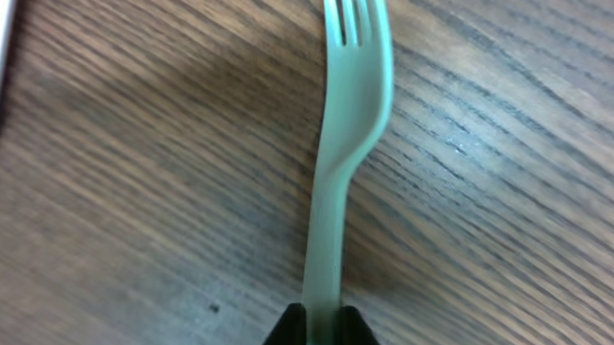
the pale utensil near (x=359, y=39) distance to camera = 99 millimetres.
L/R offset from the fingertips to the pale utensil near (x=359, y=39) = Right by 10 millimetres.
Cam-frame TCP up/down to face the pale utensil near (x=359, y=39) = Up.
